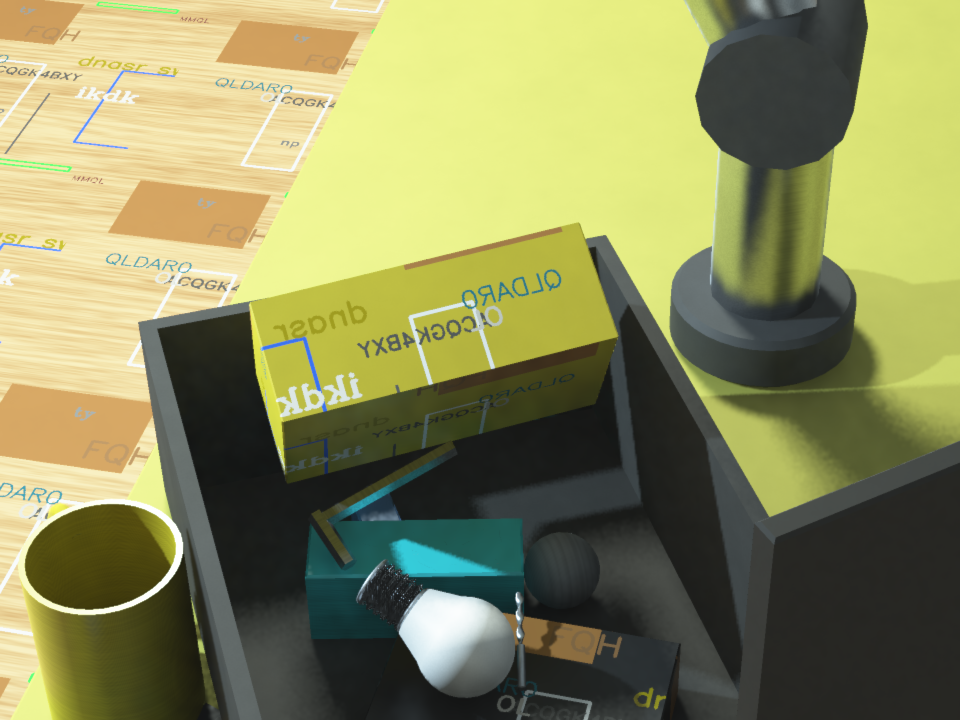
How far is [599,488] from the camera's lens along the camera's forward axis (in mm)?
1141

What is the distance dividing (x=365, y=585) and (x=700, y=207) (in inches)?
19.12

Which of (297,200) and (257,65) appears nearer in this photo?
(297,200)

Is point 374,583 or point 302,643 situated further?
point 302,643

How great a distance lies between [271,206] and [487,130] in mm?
1071

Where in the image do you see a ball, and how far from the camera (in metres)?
(561, 570), 1.044 metres

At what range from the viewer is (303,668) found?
3.415ft

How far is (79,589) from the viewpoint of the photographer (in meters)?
1.021

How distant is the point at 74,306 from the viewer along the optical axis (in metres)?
2.326

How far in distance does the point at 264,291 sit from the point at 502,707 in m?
0.412

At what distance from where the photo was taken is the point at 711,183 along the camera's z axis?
54.25 inches

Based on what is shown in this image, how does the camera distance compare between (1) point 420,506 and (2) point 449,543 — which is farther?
(1) point 420,506

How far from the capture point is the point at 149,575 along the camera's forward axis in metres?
1.022

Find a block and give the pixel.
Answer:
(420, 555)

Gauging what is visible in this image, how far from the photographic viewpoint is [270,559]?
3.617 feet

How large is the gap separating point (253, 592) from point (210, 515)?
0.218ft

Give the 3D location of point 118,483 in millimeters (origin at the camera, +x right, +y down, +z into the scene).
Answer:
(-371, 127, 2093)

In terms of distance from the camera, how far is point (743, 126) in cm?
110.8

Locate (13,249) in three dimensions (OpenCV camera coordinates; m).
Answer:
(-0.551, -0.131, 2.414)
